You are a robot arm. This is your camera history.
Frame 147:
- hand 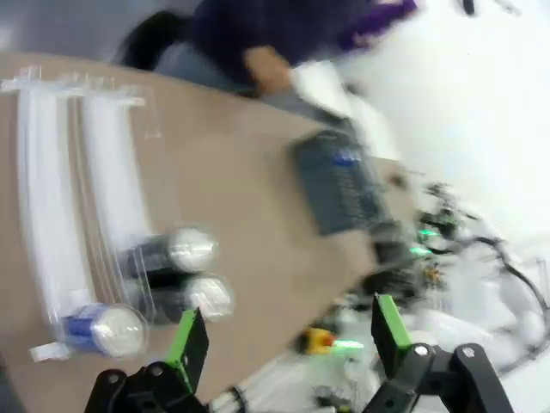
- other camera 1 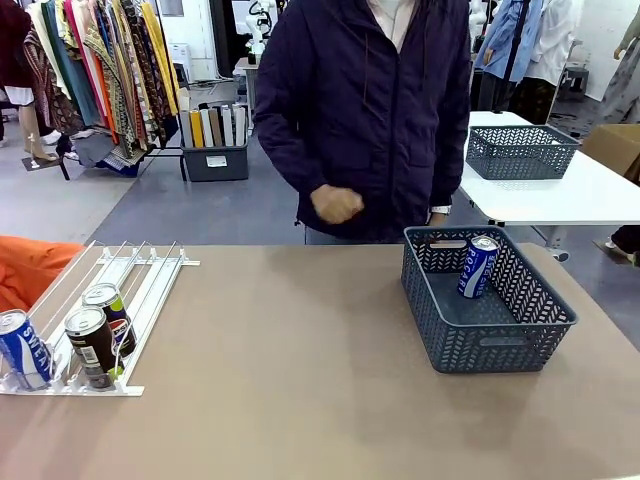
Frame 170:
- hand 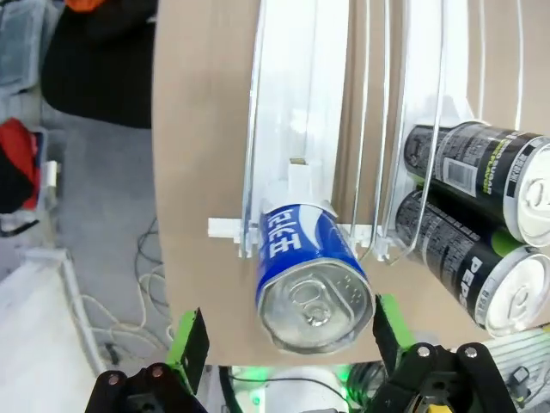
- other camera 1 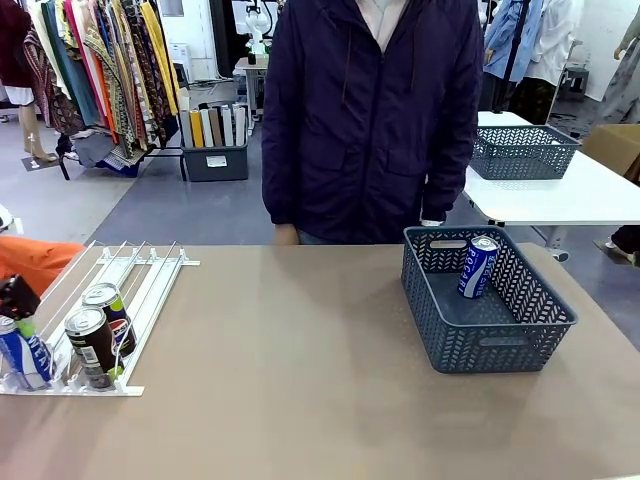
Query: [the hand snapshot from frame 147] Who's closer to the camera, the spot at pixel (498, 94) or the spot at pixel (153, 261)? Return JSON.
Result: {"estimate": "spot at pixel (153, 261)"}
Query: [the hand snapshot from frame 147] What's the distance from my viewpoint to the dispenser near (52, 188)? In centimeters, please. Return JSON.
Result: {"estimate_cm": 33}
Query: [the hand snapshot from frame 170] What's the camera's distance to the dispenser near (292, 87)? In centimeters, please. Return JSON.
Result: {"estimate_cm": 23}
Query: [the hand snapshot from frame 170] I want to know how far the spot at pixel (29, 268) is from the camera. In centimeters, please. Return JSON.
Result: {"estimate_cm": 118}
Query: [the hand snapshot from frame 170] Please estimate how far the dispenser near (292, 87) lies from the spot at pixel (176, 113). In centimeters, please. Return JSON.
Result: {"estimate_cm": 10}
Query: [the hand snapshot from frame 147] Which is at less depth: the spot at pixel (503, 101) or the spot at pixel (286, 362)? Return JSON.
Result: {"estimate": "spot at pixel (286, 362)"}
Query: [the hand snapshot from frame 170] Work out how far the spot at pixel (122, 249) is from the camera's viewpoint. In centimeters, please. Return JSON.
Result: {"estimate_cm": 124}
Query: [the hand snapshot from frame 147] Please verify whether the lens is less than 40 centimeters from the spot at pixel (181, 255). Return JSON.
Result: {"estimate": true}
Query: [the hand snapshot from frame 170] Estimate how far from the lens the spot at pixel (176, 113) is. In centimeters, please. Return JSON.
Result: {"estimate_cm": 23}
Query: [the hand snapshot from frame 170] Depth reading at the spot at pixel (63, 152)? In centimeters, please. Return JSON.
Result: {"estimate_cm": 109}
